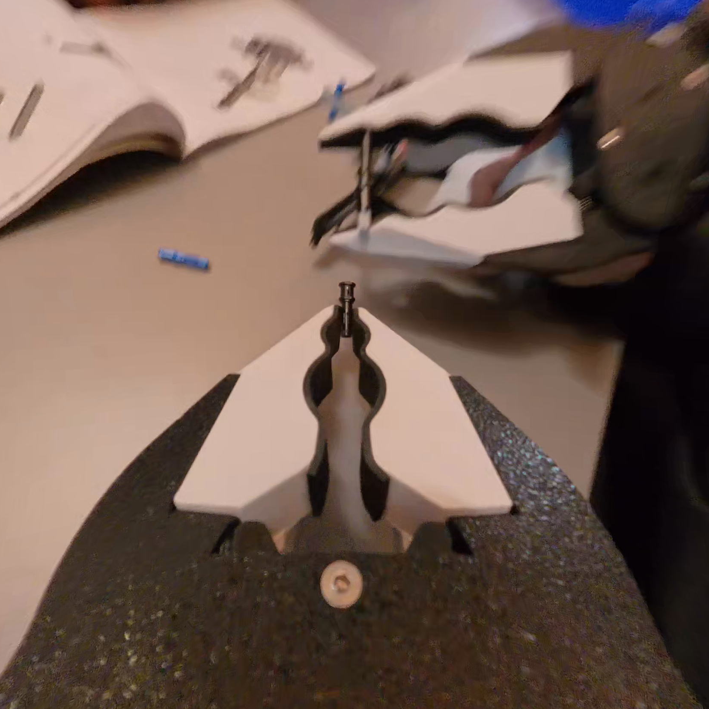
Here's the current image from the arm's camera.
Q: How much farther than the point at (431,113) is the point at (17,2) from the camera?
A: 32 millimeters.
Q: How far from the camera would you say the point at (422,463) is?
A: 73 millimeters.
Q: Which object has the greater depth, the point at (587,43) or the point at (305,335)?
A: The point at (587,43).
